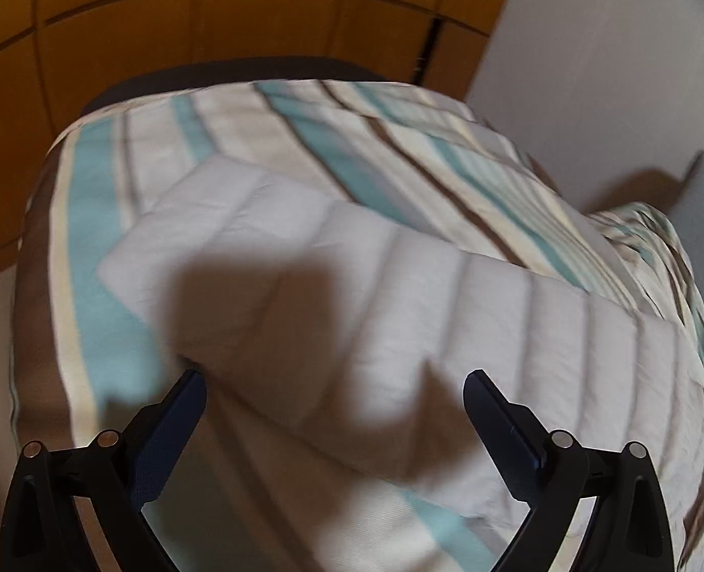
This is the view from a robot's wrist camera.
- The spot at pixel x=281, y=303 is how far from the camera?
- The depth is 156 millimetres.
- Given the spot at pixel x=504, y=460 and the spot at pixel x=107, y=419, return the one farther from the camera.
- The spot at pixel x=107, y=419 is more distant.
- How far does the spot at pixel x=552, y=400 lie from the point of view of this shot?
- Depth: 141 millimetres.
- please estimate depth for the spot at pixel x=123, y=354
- It's 132 millimetres away.
